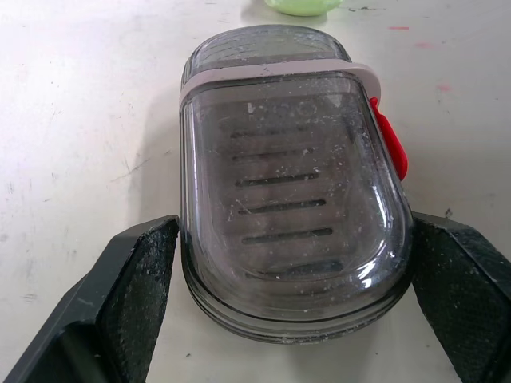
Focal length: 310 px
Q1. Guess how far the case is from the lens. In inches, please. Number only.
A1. 3.4

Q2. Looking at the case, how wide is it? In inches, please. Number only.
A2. 2.5

